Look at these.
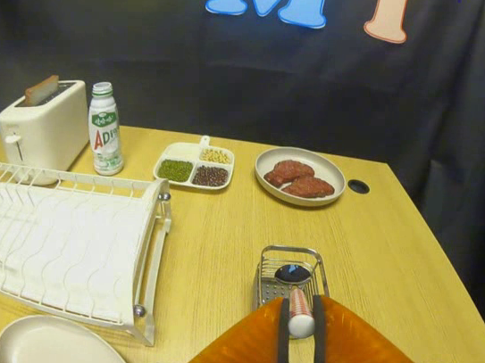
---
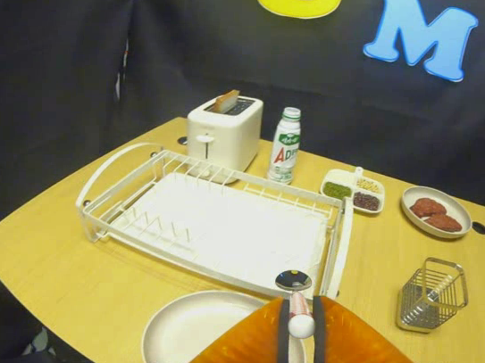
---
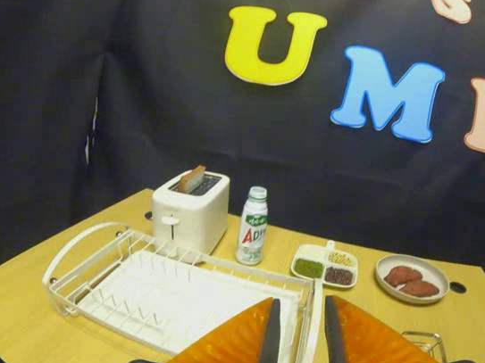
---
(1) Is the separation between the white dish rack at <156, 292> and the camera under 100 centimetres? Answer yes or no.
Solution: Yes.
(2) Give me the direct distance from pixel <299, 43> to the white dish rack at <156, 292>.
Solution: 92 centimetres.
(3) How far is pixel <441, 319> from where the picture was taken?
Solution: 44 centimetres.
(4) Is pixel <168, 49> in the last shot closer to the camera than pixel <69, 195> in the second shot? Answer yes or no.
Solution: No.
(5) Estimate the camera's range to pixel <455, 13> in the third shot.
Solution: 69 centimetres.
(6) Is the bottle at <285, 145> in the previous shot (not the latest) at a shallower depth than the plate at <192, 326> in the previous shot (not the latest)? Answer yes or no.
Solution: No.
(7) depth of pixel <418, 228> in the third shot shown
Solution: 87 centimetres.
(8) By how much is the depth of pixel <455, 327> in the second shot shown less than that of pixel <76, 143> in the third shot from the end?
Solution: 24 centimetres.
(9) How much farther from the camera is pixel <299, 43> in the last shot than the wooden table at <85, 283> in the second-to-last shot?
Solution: 49 centimetres.
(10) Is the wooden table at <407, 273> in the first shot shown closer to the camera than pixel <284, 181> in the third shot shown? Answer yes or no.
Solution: Yes.
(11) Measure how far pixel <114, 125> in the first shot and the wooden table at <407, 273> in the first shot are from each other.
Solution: 60 centimetres.
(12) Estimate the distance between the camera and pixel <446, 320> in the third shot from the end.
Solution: 32 centimetres.
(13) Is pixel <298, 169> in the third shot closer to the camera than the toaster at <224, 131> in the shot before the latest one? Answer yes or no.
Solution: No.
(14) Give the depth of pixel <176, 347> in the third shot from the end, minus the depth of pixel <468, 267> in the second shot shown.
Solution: -16 centimetres.
